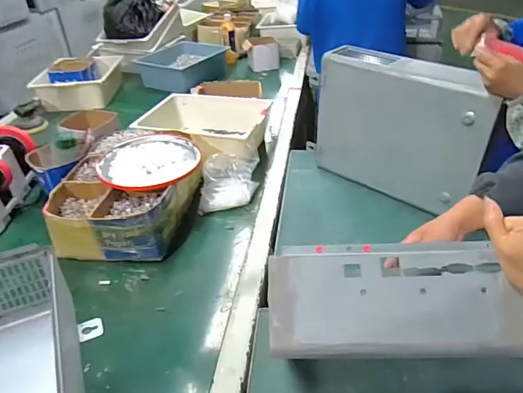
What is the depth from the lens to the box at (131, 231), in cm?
98.3
